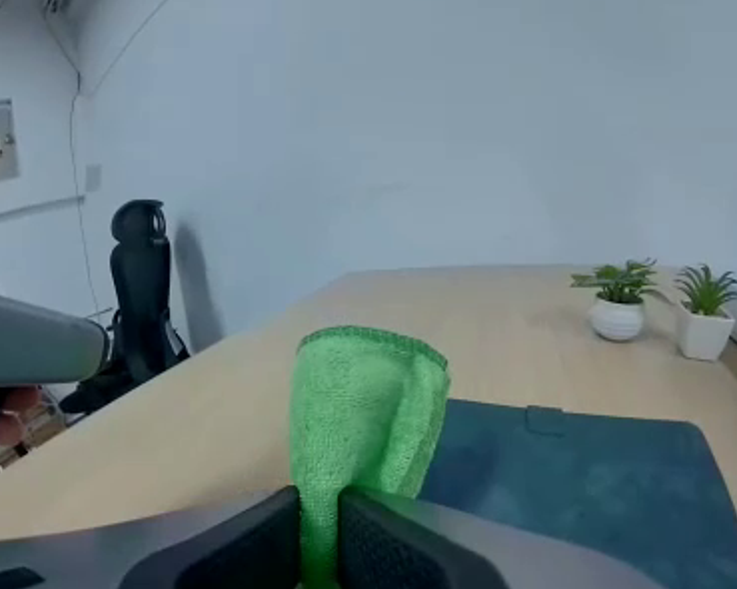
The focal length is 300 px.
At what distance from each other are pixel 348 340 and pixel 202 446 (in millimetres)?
188

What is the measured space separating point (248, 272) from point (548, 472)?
1.223 meters

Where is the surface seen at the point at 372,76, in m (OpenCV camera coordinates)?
(0.029, -0.634, 0.806)

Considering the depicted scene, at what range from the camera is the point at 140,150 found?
131.3cm

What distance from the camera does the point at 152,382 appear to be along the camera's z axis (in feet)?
1.062

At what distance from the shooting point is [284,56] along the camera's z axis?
0.888 m

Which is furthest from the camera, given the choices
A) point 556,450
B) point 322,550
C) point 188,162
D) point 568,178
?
point 188,162

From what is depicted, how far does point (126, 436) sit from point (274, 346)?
0.221 metres

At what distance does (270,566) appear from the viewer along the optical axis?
0.065 metres

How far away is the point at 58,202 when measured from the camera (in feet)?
4.575

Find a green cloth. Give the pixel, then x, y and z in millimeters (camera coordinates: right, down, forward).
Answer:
[358,422], at (-3, 45, 101)

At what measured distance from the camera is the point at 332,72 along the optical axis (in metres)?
0.846

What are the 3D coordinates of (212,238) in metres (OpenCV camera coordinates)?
(-0.680, -0.264, 1.230)

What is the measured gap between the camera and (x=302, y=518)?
0.086 m

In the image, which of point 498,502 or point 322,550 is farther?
point 498,502

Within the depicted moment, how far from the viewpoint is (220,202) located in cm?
116.6

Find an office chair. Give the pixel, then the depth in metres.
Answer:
[140, 310], 1.049 metres

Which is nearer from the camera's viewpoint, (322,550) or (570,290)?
(322,550)

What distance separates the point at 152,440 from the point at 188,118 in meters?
1.434

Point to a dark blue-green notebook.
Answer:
(610, 486)
